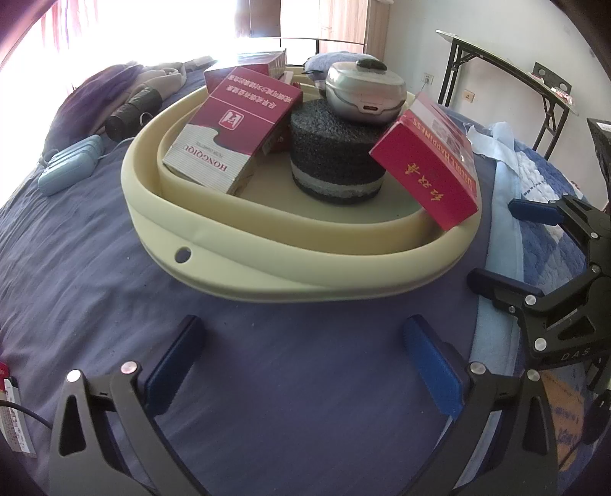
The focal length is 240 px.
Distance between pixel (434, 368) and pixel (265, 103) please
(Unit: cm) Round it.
~17 cm
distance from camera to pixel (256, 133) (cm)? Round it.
~13 cm
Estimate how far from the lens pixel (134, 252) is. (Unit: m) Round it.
~0.13 m
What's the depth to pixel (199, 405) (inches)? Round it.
~3 in
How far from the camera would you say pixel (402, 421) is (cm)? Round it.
~8 cm
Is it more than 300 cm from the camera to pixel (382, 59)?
nope
